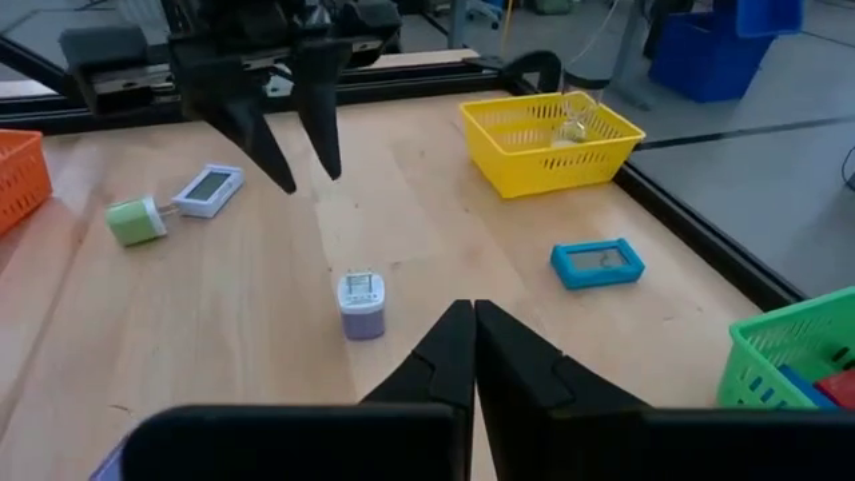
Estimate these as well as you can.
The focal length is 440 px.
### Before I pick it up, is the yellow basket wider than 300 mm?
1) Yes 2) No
2)

